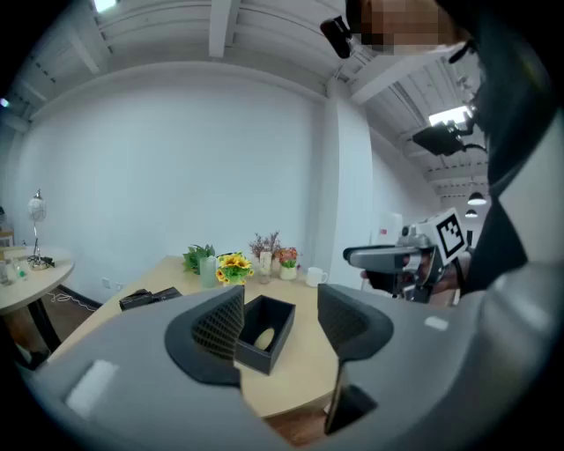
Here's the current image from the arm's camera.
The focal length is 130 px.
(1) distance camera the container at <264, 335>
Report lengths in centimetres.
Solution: Roughly 35 centimeters from the viewpoint.
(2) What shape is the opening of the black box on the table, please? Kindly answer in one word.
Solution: Rectangular
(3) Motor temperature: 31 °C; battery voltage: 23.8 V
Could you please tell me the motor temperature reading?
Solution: The motor temperature is 31 °C.
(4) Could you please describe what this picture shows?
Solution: A wide-angle view past a gripper's two dark fingers shows a light wooden table with a black open box, flowers, a plant and a white mug, in a room with white walls.
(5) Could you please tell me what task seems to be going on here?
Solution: A gripper seems to be picking up or placing an object in the black box on the table.
